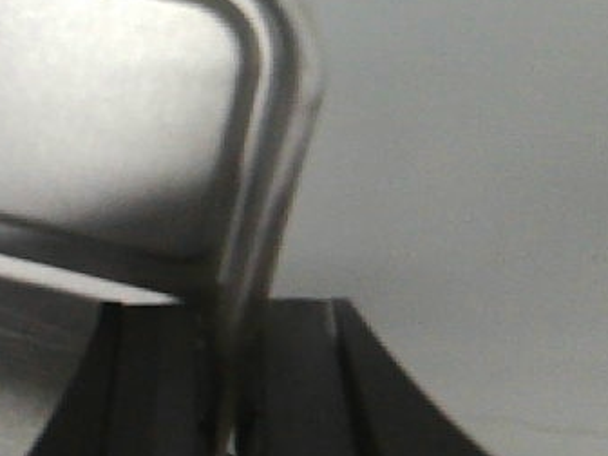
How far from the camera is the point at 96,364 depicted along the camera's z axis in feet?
0.340

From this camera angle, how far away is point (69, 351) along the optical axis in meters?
0.132

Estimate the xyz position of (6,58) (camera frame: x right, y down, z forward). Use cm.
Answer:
(-4.3, -2.4, 12.3)

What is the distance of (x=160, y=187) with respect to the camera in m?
0.127

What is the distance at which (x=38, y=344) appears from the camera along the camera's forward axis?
0.132m

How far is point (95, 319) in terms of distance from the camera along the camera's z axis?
12.6cm

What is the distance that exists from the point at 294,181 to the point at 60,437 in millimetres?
50

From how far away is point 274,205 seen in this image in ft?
0.403

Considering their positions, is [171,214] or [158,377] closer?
[158,377]

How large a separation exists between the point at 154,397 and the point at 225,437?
0.023 metres

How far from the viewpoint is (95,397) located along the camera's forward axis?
97 mm

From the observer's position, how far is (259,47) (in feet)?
0.393

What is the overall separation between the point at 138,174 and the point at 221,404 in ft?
0.113

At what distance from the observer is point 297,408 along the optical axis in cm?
9.7

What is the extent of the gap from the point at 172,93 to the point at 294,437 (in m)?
0.052

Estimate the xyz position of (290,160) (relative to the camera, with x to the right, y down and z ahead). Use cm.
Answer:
(-0.2, -0.9, 12.2)

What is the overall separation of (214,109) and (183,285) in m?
0.025

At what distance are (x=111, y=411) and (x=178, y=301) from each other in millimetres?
30

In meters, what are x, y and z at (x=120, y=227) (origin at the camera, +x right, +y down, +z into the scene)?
(-0.027, 0.000, 0.130)
